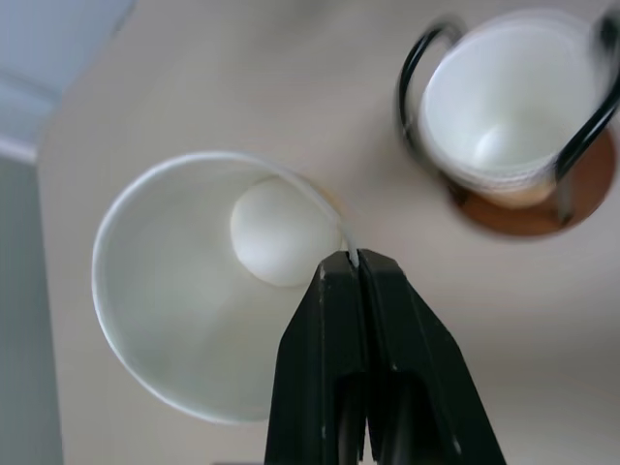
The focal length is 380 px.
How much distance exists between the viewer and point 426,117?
207 mm

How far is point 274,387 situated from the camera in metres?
0.060

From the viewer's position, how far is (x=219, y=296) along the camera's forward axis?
0.487 feet

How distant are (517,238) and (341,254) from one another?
22.0 centimetres

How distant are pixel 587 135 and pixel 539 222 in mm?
108

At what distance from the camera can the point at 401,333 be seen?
0.208ft

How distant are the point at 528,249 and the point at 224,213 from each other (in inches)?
8.35

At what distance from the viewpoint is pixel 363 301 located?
0.236ft

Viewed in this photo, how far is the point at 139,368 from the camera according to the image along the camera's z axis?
0.095 metres

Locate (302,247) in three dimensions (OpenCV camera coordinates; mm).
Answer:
(-3, 5, 154)

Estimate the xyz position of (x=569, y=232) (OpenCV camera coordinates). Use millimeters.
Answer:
(170, -1, 247)

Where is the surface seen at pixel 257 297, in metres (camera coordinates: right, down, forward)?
(-0.021, 0.026, 0.156)

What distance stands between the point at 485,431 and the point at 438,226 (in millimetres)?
251

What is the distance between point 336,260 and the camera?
8.5cm

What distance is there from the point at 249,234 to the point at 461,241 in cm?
18.4

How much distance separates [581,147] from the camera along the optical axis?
0.519ft

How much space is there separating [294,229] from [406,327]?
0.094 m

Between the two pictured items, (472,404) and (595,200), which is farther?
(595,200)

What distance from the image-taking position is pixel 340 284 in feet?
0.241
